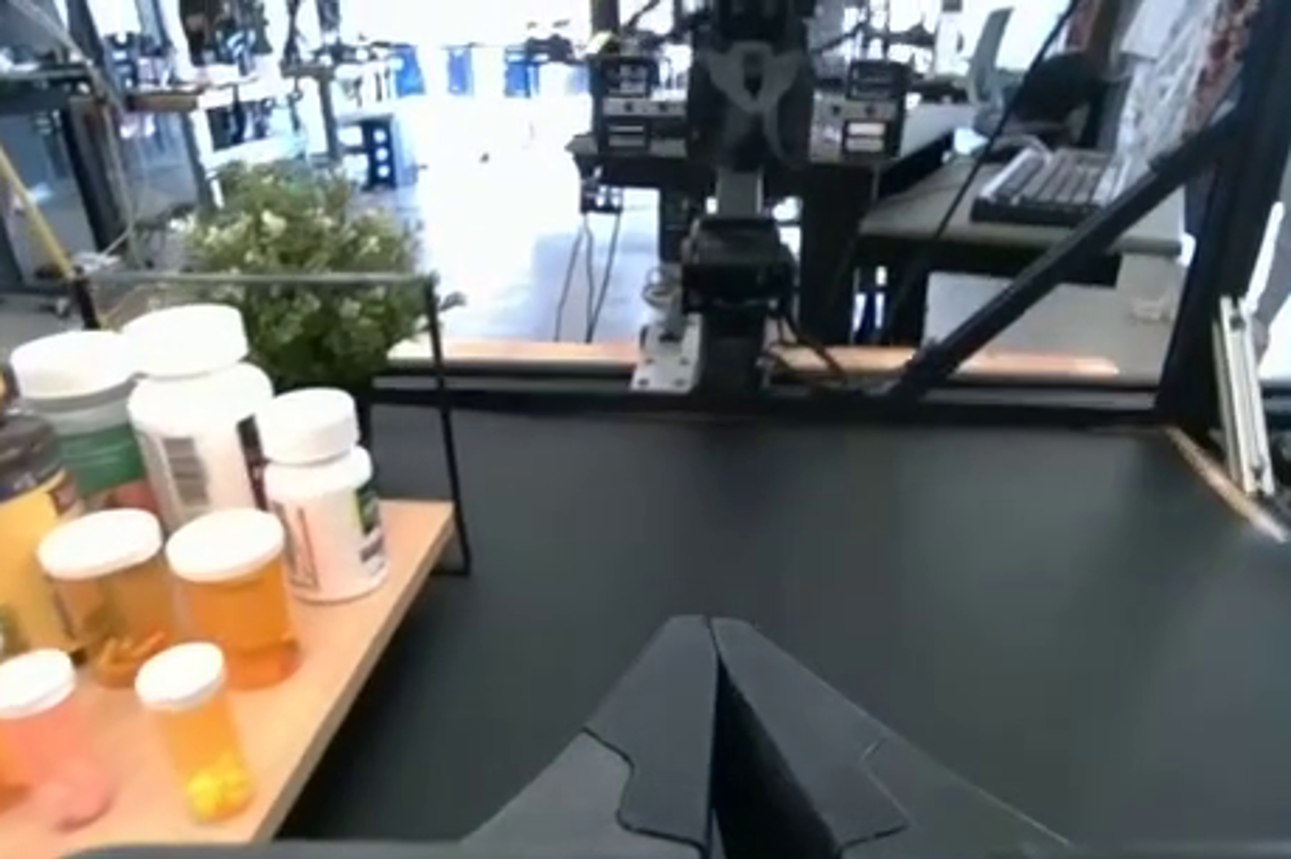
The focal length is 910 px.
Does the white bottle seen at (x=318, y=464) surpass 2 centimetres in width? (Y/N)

Y

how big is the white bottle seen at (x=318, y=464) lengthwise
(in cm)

About 10.3 centimetres, I think.

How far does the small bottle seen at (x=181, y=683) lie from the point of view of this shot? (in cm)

It's 30.1 centimetres away.

